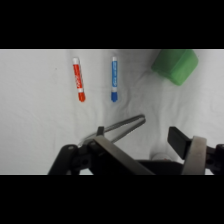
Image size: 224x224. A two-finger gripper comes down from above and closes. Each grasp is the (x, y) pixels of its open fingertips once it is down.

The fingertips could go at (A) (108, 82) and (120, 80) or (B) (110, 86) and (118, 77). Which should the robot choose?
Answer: A

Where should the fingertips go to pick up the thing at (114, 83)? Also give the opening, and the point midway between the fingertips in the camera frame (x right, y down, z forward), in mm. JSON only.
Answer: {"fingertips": [[108, 82], [120, 82]], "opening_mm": 36, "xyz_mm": [6, -93, 362]}

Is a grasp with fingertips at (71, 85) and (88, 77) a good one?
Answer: Yes

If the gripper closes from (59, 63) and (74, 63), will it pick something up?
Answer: No

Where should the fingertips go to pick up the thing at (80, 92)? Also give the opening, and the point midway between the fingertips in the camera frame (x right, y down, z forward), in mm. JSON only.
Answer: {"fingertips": [[73, 81], [85, 80]], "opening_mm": 39, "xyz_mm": [-100, -100, 367]}

